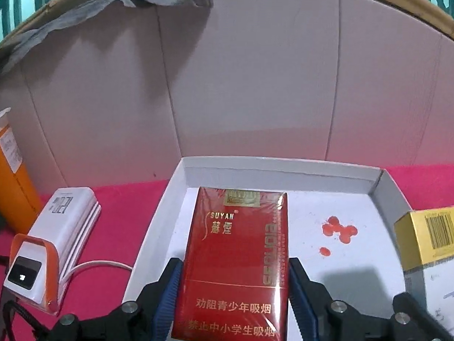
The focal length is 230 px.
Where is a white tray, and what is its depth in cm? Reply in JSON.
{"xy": [388, 191], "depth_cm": 22.6}
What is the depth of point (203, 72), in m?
0.21
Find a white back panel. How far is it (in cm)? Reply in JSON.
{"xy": [255, 78], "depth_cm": 22.0}
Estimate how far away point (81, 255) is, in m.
0.20
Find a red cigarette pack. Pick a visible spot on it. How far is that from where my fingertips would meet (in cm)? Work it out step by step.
Where the fingertips would meet: at (234, 262), depth ≈ 13.1 cm
Red cigarette pack: at (236, 269), depth ≈ 10.3 cm
Forward = object depth - fingertip depth = 10.3 - 13.1 = -2.8 cm
Right of the fingertips ≈ 0.1 cm
Down from the fingertips ≈ -0.4 cm
Total distance = √(forward² + right² + down²) = √((-2.8)² + 0.1² + (-0.4)²) = 2.8 cm
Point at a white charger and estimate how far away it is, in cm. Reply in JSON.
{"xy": [53, 239], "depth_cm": 16.8}
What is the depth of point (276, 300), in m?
0.09
